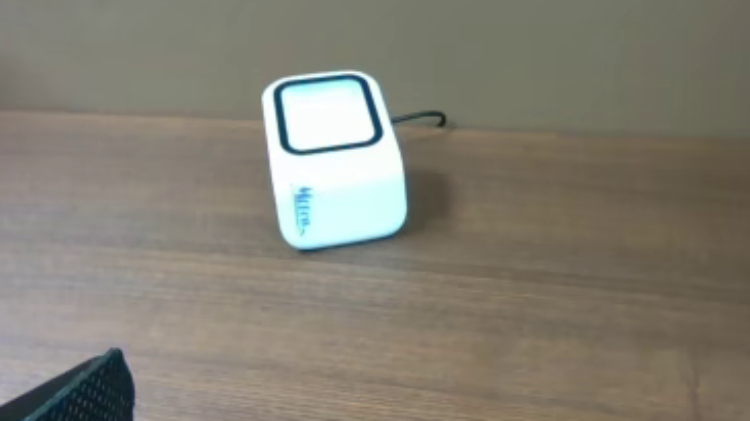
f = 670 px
**remaining TCP advance to the white barcode scanner at (332, 146)?
A: 49.7 inches
B: 13.7 inches
C: 26.1 inches**
B: 13.7 inches

**how much to nudge the hand left or right for the white barcode scanner at (332, 146)
A: right by 3.4 inches
B: left by 3.4 inches**
B: left by 3.4 inches

